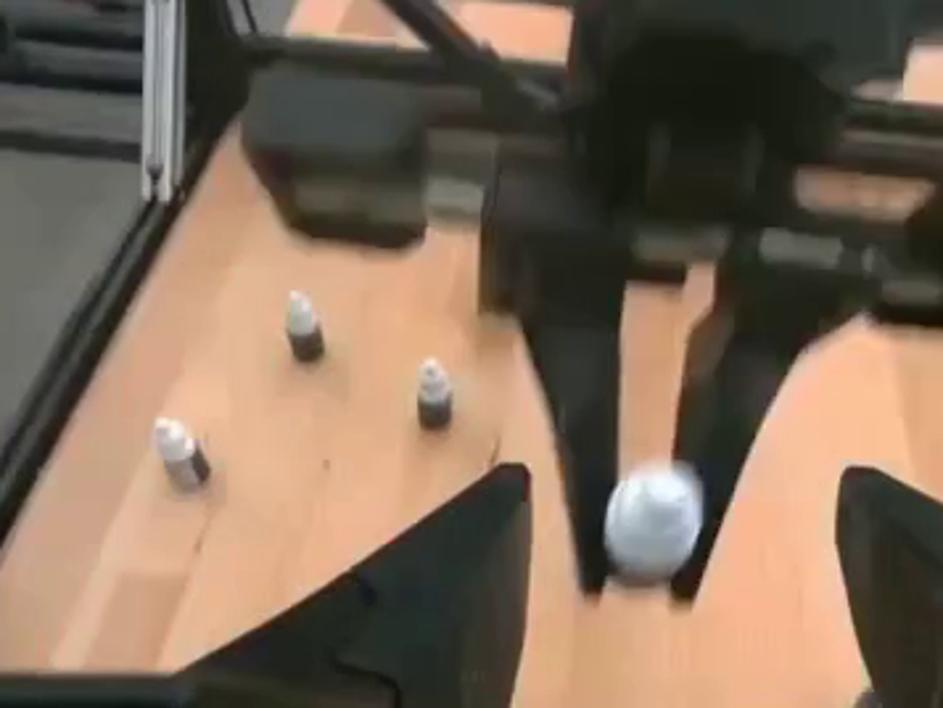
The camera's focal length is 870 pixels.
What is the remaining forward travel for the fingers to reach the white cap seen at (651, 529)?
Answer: ~4.6 cm
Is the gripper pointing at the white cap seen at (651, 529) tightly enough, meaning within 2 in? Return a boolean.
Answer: True
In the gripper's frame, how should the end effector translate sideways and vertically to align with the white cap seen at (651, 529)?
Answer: 0.2 cm left, 2.7 cm down
